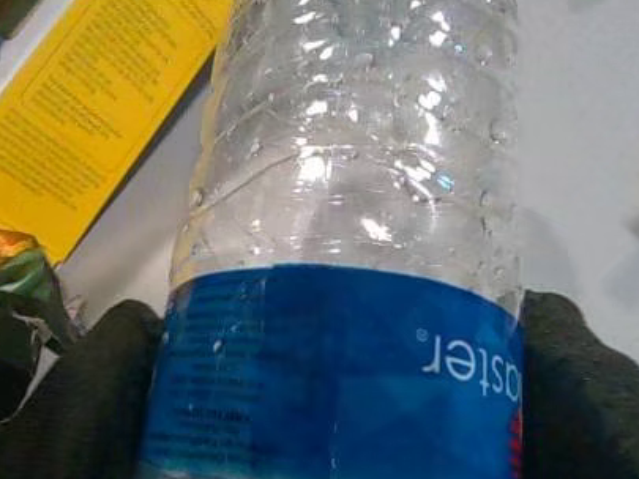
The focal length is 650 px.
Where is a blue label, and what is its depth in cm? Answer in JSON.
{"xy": [308, 377], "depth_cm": 6.7}
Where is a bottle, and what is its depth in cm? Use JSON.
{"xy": [330, 475], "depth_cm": 6.4}
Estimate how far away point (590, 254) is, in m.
0.116
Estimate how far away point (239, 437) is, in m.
0.068
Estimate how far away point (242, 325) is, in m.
0.072
